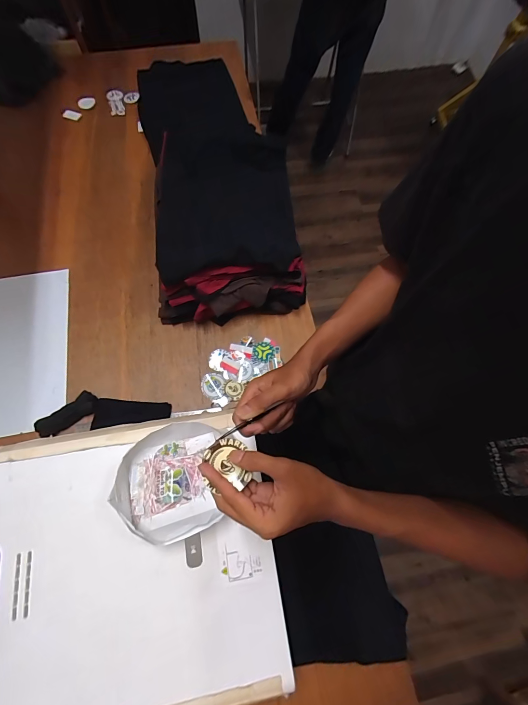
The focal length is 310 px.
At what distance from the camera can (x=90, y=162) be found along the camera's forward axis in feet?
3.111

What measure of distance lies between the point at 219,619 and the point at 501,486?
1.395 ft

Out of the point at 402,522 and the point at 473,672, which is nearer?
the point at 402,522

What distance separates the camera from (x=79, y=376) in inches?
28.07

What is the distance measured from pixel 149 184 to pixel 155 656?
106.4cm

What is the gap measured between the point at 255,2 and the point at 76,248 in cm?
163.8

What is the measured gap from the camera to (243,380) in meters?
0.728

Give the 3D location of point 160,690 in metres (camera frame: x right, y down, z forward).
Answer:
(-0.139, 0.454, 0.413)

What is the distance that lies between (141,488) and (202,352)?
0.349 metres

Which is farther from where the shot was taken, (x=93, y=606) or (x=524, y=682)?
(x=524, y=682)

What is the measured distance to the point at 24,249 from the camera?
3.096 feet

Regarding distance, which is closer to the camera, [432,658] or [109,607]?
[109,607]

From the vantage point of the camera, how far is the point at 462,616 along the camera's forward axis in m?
1.233

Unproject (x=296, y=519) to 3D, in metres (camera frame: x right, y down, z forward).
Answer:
(0.033, 0.171, 0.315)

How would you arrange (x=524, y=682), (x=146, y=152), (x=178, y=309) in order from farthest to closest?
(x=524, y=682) > (x=146, y=152) > (x=178, y=309)

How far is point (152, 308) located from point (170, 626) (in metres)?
0.624

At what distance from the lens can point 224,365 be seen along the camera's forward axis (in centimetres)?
74.7

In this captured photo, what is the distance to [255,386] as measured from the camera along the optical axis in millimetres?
401

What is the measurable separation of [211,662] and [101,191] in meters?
1.120

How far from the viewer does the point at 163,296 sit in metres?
0.697

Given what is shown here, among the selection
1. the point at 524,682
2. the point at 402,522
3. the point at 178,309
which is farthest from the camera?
the point at 524,682

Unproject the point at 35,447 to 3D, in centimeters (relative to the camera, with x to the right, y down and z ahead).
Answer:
(-38.0, 15.8, 51.2)

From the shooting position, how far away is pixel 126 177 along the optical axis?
0.932m
